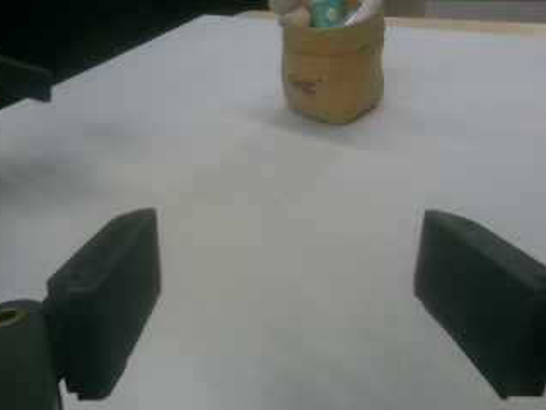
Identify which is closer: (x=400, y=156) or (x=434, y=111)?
(x=400, y=156)

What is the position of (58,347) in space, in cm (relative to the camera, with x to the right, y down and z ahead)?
(-3.6, 2.4, 6.1)

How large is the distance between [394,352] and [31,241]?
0.803 ft

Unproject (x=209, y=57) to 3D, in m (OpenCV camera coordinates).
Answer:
(-0.084, -0.192, 0.477)

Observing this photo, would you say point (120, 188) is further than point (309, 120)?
No

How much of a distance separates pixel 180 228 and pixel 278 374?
11.8 centimetres

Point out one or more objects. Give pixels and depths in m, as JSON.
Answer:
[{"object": "bag", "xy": [333, 67], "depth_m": 0.272}]

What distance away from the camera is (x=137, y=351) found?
178 millimetres

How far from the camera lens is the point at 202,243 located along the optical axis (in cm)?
22.7

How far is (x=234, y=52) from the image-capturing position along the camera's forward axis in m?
0.48

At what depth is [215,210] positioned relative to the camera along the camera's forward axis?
0.815 ft

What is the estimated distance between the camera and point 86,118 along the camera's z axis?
395 millimetres

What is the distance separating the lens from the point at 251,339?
0.17 m

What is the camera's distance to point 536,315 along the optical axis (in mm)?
66

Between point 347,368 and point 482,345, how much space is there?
9.2 centimetres

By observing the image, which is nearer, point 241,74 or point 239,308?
point 239,308

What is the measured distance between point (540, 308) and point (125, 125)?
37.3 cm

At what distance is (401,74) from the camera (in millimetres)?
355
